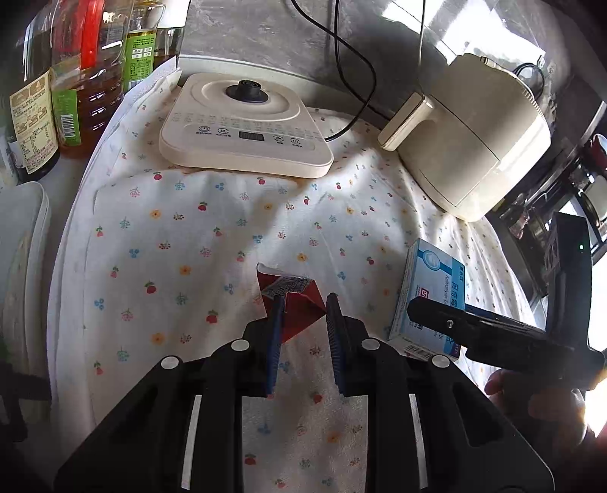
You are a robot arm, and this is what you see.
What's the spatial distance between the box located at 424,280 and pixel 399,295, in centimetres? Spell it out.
three centimetres

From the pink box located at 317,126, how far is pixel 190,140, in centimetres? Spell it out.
not in the image

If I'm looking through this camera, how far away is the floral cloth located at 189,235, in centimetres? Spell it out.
fifteen centimetres

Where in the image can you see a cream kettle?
474,144

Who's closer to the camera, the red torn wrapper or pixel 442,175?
the red torn wrapper

